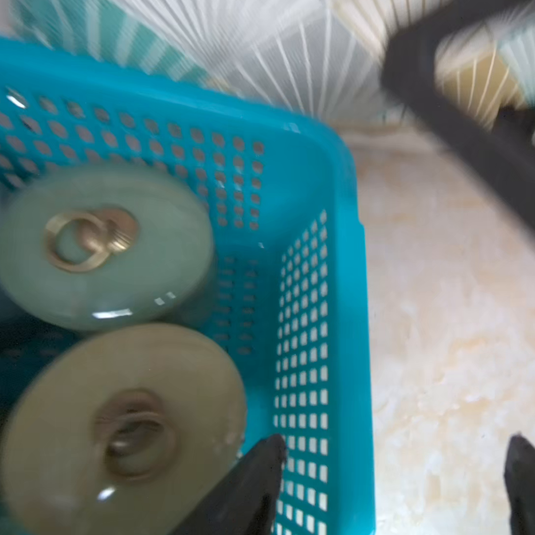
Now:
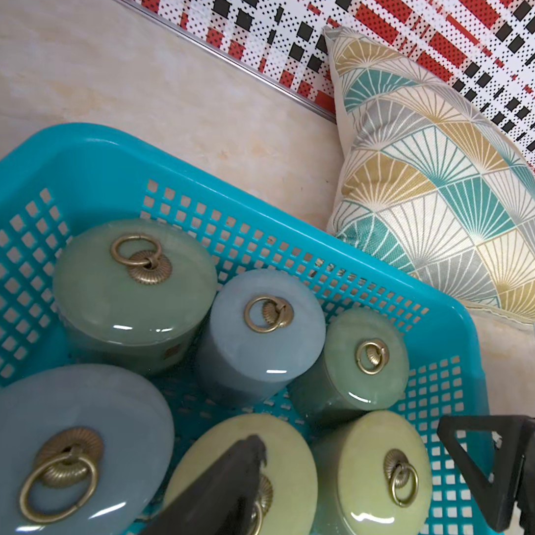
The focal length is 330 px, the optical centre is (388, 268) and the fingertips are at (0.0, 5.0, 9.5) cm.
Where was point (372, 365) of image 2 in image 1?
[85, 252]
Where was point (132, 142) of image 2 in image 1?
out of view
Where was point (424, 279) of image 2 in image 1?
[245, 90]
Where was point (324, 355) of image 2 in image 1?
out of view
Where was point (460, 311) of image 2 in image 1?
[316, 133]
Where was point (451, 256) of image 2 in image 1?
[280, 35]
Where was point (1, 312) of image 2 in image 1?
out of view
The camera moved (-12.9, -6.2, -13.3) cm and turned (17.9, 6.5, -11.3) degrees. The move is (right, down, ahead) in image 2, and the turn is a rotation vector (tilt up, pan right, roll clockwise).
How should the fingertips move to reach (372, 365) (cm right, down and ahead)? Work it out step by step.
Match in image 1: (85, 252)
Lens distortion: small
With the camera's turn undone = (85, 252) rotated by (-17.9, -6.5, 11.3) degrees = (6, 289)
Disparity in x = 6 - 372 = -366 px
Pixels from centre = 6 - 388 = -382 px
Depth = (focal length · move right - pixels from centre · move ahead) / disparity = (330 · (-12.9) - (-382) · (-13.3)) / (-366) = (-4257 - 5080.6) / (-366) = -9337.6 / (-366) = 25.5 cm
Right of the camera ≈ -1.3 cm
Down from the camera ≈ 7.0 cm
Offset = (right, down, depth) - fingertips = (-1.3, 7.0, 25.5) - (0.0, 5.0, 9.5) = (-1.3, 2.0, 16.0) cm
Between the fingers? no
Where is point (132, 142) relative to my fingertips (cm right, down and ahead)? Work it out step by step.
Match in image 1: out of view, so can't triangulate
Depth by eye ≈ 21.5 cm
Right of the camera ≈ -16.7 cm
Down from the camera ≈ -7.7 cm
Offset = (right, down, depth) - fingertips = (-16.7, -7.7, 21.5) - (0.0, 5.0, 9.5) = (-16.7, -12.7, 12.0) cm
Between the fingers? no
